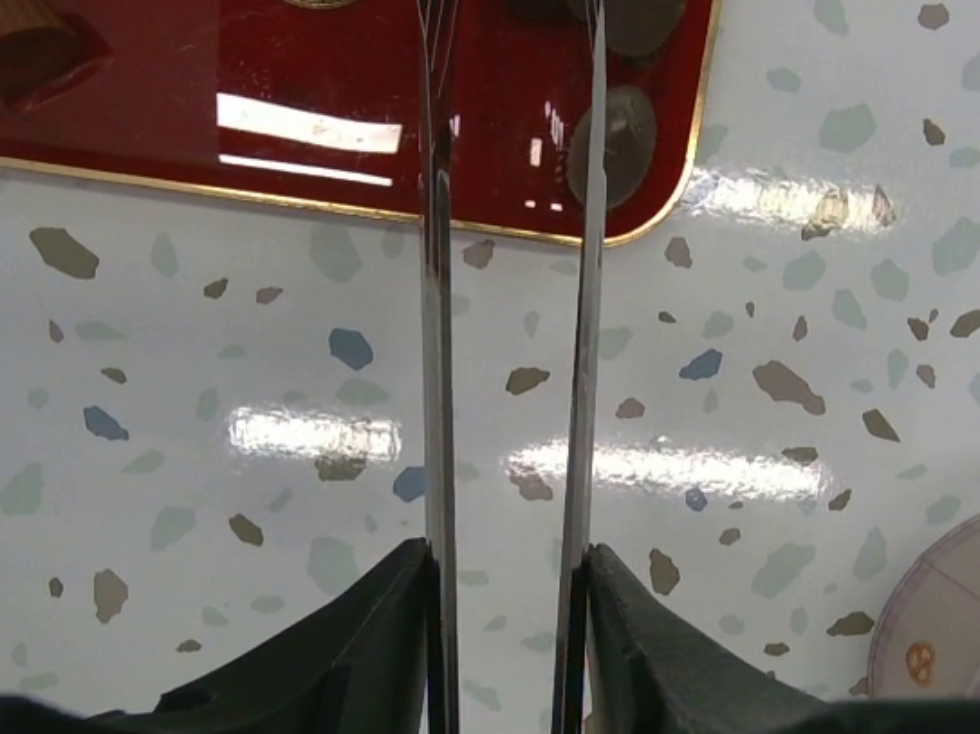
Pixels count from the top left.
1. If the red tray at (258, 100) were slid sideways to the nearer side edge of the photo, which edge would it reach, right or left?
left
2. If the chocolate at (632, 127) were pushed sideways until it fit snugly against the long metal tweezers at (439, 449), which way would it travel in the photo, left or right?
left
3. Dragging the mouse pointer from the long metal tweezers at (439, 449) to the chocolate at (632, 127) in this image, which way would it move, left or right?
right
